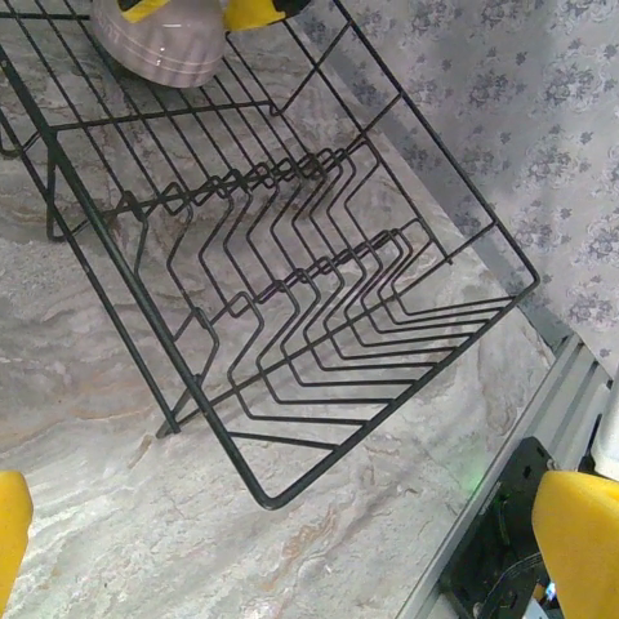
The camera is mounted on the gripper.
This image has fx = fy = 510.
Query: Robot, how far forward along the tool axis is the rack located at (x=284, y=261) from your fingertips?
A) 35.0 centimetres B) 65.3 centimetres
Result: A
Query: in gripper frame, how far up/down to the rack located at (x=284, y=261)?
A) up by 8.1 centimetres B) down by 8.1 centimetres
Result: B
